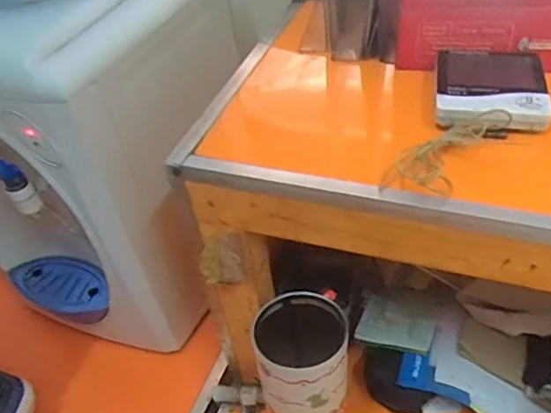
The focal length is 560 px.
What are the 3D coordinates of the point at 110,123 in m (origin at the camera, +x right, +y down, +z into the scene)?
(-0.166, -0.081, 0.593)

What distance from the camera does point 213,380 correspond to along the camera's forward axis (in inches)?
29.42

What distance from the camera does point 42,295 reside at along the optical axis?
0.768 metres

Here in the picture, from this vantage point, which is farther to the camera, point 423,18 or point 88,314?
point 88,314

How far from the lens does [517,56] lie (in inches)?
20.57

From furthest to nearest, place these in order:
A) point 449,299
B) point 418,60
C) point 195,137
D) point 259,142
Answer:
point 449,299, point 259,142, point 418,60, point 195,137

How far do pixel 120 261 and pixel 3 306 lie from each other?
2.338 ft

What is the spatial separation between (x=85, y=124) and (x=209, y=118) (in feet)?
0.439

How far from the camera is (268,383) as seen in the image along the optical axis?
0.517 meters

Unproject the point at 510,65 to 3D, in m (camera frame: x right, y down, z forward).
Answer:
(0.213, -0.125, 0.525)

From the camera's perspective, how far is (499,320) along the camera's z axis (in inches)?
26.10

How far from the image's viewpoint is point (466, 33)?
0.542 m

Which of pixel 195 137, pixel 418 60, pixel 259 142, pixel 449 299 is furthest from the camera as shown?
pixel 449 299

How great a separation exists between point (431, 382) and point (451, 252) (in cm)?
24.3

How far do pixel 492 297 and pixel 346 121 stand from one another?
10.73 inches

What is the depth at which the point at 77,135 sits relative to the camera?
57.4cm

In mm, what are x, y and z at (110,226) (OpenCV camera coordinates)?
(-186, 25, 648)

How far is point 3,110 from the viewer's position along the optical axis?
535 mm

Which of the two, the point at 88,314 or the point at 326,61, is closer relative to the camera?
the point at 326,61

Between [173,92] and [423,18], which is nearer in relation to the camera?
[423,18]

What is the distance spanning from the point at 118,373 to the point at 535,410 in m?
0.549

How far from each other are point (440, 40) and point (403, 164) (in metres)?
0.181

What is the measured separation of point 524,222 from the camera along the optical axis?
0.408m
